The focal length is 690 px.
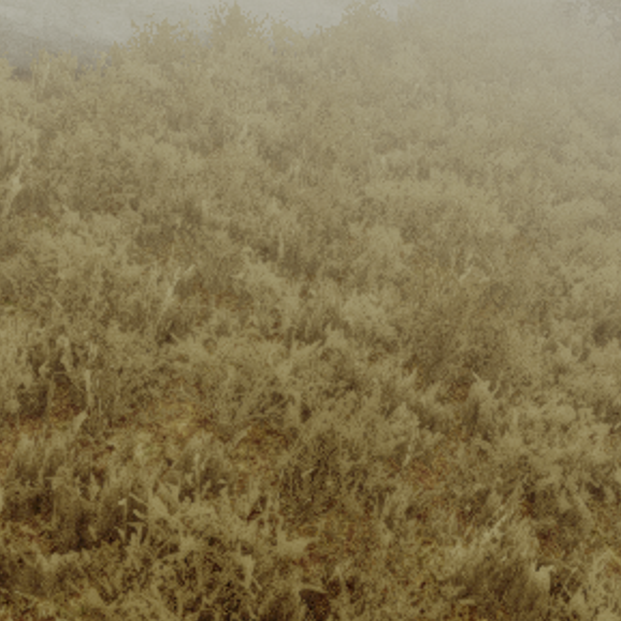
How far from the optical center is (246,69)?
7.65 m

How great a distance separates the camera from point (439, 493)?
3.49 metres

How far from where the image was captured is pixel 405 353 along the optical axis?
422cm

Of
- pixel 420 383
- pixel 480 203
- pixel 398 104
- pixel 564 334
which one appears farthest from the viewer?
pixel 398 104

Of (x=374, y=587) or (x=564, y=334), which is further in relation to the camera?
(x=564, y=334)

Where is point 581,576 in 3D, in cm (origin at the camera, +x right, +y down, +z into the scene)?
(127, 121, 325)

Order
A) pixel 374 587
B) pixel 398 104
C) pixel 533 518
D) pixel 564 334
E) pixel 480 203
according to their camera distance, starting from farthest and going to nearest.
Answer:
pixel 398 104 > pixel 480 203 > pixel 564 334 > pixel 533 518 > pixel 374 587

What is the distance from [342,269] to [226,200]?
1.03 metres

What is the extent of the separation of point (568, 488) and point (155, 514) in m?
2.11

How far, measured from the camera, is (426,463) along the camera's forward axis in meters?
4.00

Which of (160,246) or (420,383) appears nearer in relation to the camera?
(420,383)

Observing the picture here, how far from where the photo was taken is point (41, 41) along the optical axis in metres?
7.87

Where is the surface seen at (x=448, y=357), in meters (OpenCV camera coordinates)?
(0.88, 0.28, 4.35)

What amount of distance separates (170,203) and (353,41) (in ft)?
18.7

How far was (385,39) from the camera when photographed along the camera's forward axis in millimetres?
10309

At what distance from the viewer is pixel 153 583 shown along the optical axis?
2.59 meters

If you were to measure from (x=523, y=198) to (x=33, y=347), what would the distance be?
4.45m

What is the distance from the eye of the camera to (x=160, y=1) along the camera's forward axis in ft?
35.4

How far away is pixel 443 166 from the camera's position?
7036 millimetres

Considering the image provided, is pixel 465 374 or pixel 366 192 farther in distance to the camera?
pixel 366 192

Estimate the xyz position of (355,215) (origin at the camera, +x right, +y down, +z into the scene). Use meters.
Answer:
(0.39, -0.79, 5.61)

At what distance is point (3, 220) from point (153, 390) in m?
1.80

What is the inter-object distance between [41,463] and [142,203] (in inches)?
82.3
